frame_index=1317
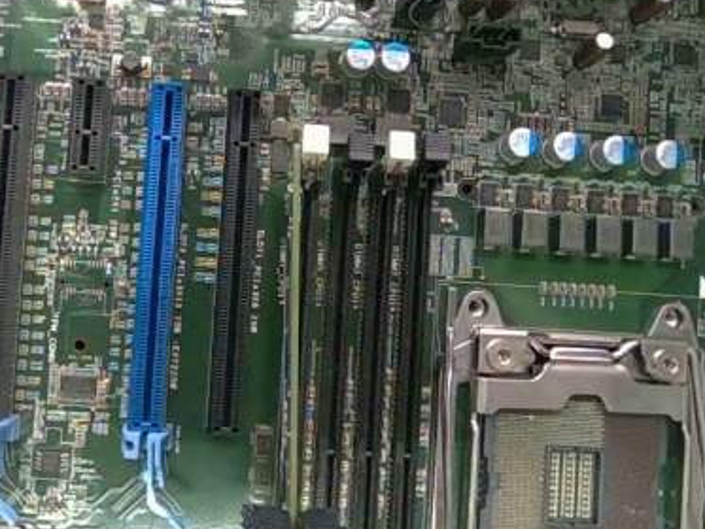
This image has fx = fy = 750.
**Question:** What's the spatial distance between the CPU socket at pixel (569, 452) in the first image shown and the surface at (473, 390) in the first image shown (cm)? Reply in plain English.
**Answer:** distance from the CPU socket at pixel (569, 452) in the first image shown to the surface at (473, 390) in the first image shown is roughly 3.2 centimetres

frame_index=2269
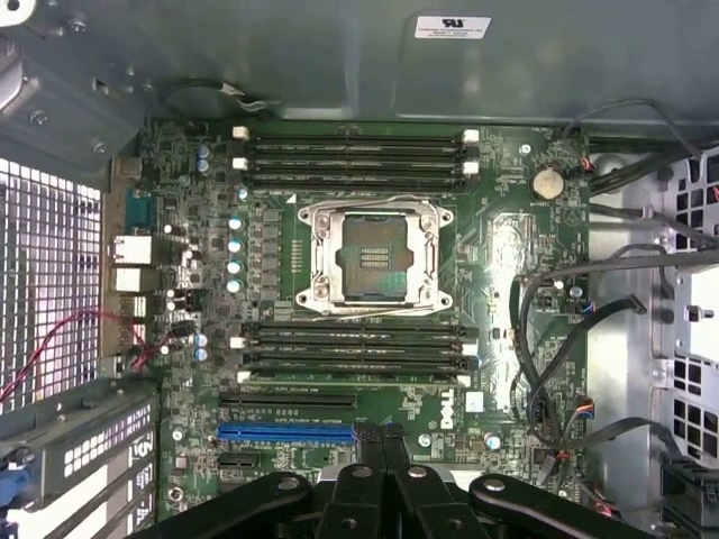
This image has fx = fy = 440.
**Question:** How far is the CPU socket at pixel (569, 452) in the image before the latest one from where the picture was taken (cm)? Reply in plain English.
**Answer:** Relative to the camera, the CPU socket at pixel (569, 452) in the image before the latest one sits at a depth of 21.2 centimetres.

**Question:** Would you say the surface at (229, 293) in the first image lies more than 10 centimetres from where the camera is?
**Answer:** yes

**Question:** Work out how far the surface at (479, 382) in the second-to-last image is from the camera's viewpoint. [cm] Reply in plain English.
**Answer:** The range from the camera to the surface at (479, 382) in the second-to-last image is 20.4 centimetres.

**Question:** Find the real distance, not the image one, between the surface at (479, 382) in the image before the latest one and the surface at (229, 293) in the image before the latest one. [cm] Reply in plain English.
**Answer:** The vector from the surface at (479, 382) in the image before the latest one to the surface at (229, 293) in the image before the latest one has a length of 7.1 centimetres.

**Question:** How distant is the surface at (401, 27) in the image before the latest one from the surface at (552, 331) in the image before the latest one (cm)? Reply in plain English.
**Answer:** From the surface at (552, 331) in the image before the latest one to the surface at (401, 27) in the image before the latest one it is 9.5 centimetres.

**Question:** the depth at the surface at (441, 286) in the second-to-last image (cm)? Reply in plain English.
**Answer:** Seen from the camera, the surface at (441, 286) in the second-to-last image lies at a depth of 21.0 centimetres.

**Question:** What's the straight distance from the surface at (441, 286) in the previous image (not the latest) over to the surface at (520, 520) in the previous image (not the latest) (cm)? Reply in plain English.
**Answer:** The surface at (520, 520) in the previous image (not the latest) lies at a distance from the surface at (441, 286) in the previous image (not the latest) of about 6.7 centimetres.

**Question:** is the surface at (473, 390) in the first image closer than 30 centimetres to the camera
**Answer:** yes

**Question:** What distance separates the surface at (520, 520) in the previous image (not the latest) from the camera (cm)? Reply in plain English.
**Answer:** The surface at (520, 520) in the previous image (not the latest) sits 20.9 centimetres from the camera.

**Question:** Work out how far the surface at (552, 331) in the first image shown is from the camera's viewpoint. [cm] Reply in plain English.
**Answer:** The estimated depth of the surface at (552, 331) in the first image shown from the camera is 21.5 centimetres.

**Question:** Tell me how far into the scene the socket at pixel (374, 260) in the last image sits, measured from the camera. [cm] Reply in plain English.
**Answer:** The camera depth at the socket at pixel (374, 260) in the last image is 29.4 centimetres.

